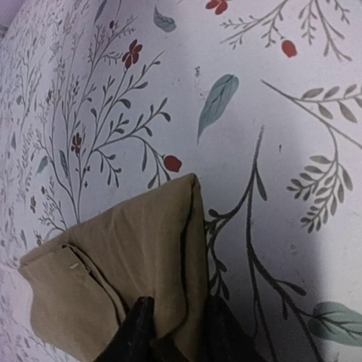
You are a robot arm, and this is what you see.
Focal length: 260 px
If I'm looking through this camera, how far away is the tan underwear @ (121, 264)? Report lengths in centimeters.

12.1 centimeters

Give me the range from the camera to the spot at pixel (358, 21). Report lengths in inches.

2.6 inches

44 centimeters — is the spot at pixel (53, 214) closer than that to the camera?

yes

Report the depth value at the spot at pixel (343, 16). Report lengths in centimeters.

7.0 centimeters

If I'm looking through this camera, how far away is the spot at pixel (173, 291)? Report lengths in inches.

3.4 inches

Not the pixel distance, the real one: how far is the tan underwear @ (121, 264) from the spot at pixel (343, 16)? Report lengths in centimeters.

14.6 centimeters

